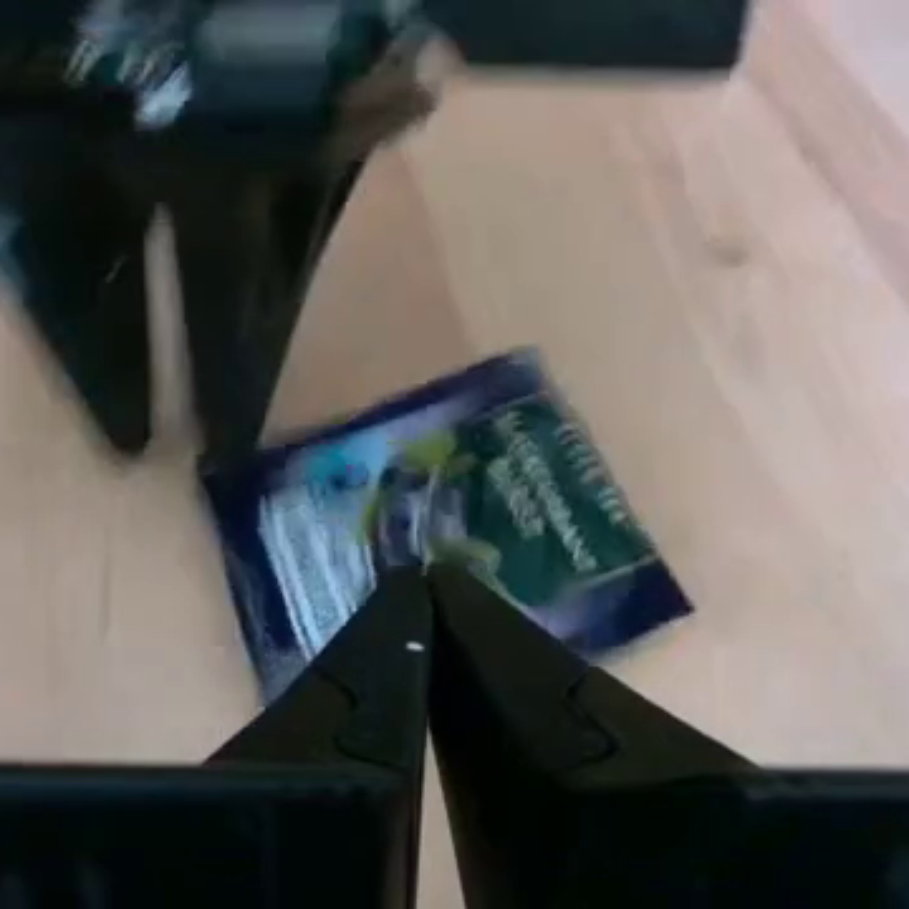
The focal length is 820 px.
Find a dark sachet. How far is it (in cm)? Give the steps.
Pixel: (460, 475)
Endpoints: (244, 627), (612, 479)
Size in pixels = √((612 − 244)² + (627 − 479)²) = 397 px
True size ≈ 7.7 cm
Depth = focal length × true size / size in pixels = 820 × 7.7 / 397 = 15.9 cm
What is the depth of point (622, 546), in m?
0.155
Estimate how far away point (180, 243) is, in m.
0.128
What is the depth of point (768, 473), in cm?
16.0
